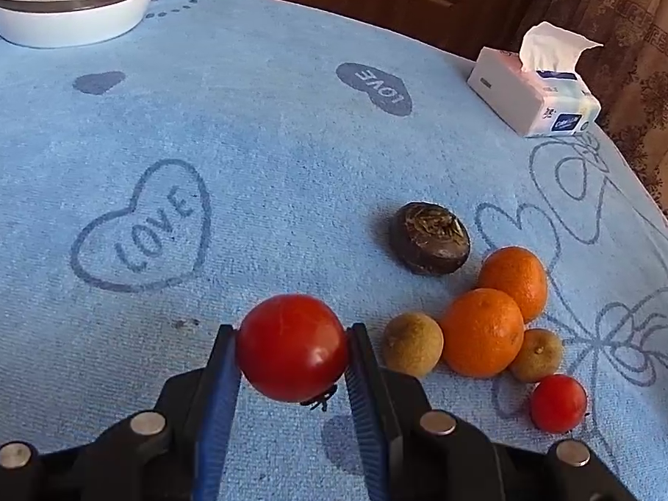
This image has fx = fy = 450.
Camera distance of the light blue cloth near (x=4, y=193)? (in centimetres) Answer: It's roughly 18.3 cm from the lens.
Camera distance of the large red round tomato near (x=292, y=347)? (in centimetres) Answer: It's roughly 10.7 cm from the lens.
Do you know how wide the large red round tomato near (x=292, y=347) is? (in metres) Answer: I'd say 0.028 m.
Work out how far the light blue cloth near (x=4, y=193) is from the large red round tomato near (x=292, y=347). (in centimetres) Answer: It comes to 16.2 cm.
